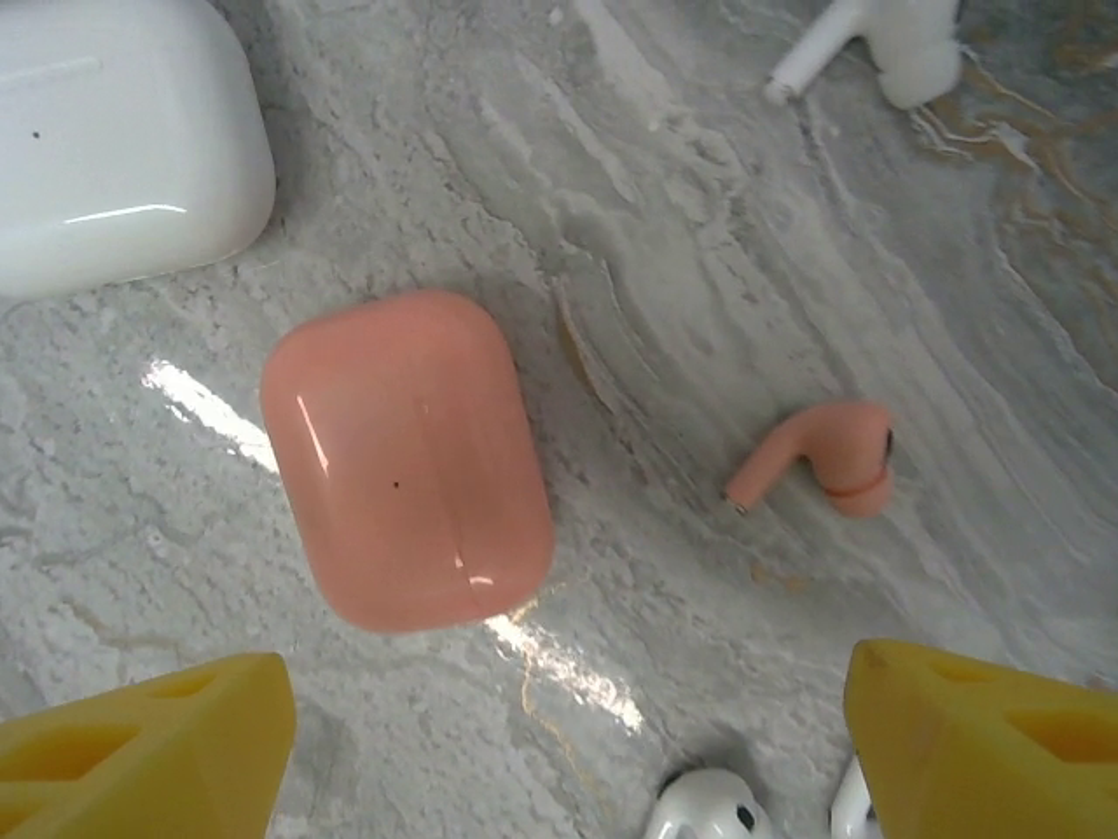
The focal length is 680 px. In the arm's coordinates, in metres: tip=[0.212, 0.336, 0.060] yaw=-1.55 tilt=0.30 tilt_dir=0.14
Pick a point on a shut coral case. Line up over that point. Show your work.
Shut coral case: pixel (406, 458)
Spot straight below the gripper: (575, 565)
Offset right in the image ≈ -0.028 m
Offset up in the image ≈ 0.027 m
Image right, in the arm's axes = (cos(yaw), sin(yaw)) = (cos(-1.55), sin(-1.55)) = (0.021, -1.000)
Image up, in the arm's axes = (-sin(yaw), cos(yaw)) = (1.000, 0.021)
Move = offset right · image right + offset up · image up = -0.028 · (0.021, -1.000) + 0.027 · (1.000, 0.021) = (0.026, 0.029) m
Goal = tip + move = (0.212, 0.336) + (0.026, 0.029) = (0.238, 0.365) m
Length of the move = √(0.026² + 0.029²) = 0.039 m
Lined up before the move (within 0.02 m)? 0.039 ≥ 0.02, so no
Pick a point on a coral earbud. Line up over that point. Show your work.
Coral earbud: pixel (821, 462)
Spot straight below the gripper: (575, 565)
Offset right in the image ≈ 0.045 m
Offset up in the image ≈ 0.023 m
Image right, in the arm's axes = (cos(yaw), sin(yaw)) = (cos(-1.55), sin(-1.55)) = (0.021, -1.000)
Image up, in the arm's axes = (-sin(yaw), cos(yaw)) = (1.000, 0.021)
Move = offset right · image right + offset up · image up = 0.045 · (0.021, -1.000) + 0.023 · (1.000, 0.021) = (0.024, -0.045) m
Goal = tip + move = (0.212, 0.336) + (0.024, -0.045) = (0.236, 0.291) m
Length of the move = √(0.024² + (-0.045)²) = 0.051 m
Lined up before the move (within 0.02 m)? 0.051 ≥ 0.02, so no
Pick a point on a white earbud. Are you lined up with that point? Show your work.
White earbud: pixel (883, 35)
Spot straight below the gripper: (575, 565)
Offset right in the image ≈ 0.052 m
Offset up in the image ≈ 0.094 m
Image right, in the arm's axes = (cos(yaw), sin(yaw)) = (cos(-1.55), sin(-1.55)) = (0.021, -1.000)
Image up, in the arm's axes = (-sin(yaw), cos(yaw)) = (1.000, 0.021)
Move = offset right · image right + offset up · image up = 0.052 · (0.021, -1.000) + 0.094 · (1.000, 0.021) = (0.095, -0.050) m
Goal = tip + move = (0.212, 0.336) + (0.095, -0.050) = (0.307, 0.286) m
Length of the move = √(0.095² + (-0.050)²) = 0.107 m
Lined up (within 0.02 m)? 0.107 ≥ 0.02, so no
